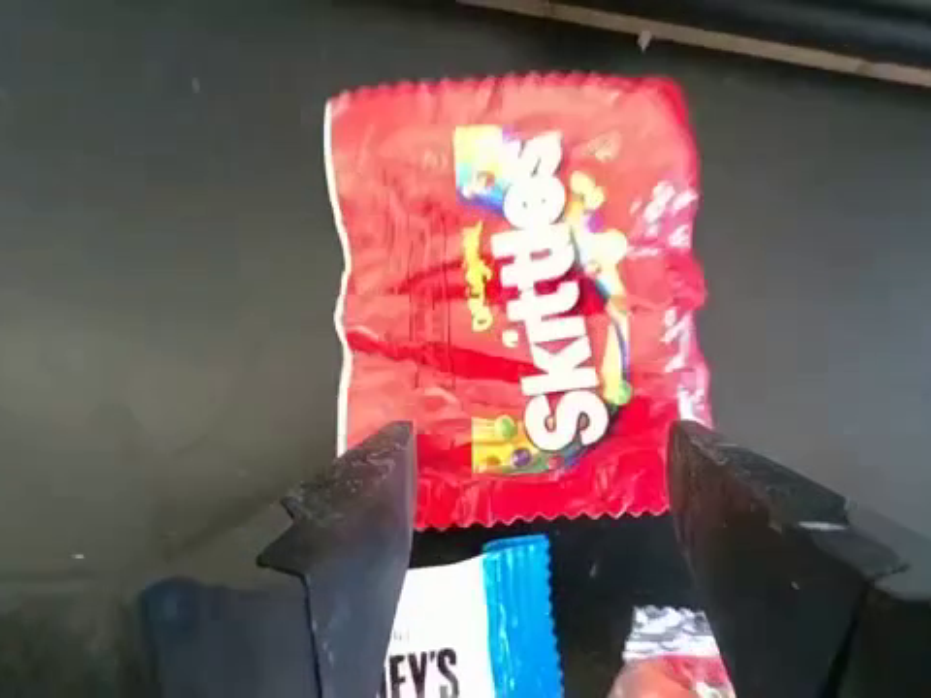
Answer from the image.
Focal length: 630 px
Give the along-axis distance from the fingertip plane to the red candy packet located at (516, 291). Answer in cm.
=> 1.9 centimetres.
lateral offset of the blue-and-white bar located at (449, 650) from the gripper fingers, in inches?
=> 0.7 inches to the left.
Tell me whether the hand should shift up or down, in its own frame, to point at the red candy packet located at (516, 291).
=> Up.
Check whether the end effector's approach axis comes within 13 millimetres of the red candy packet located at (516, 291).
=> Nope.
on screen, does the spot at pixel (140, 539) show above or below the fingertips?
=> Below.
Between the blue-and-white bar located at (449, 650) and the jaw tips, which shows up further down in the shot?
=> The blue-and-white bar located at (449, 650).
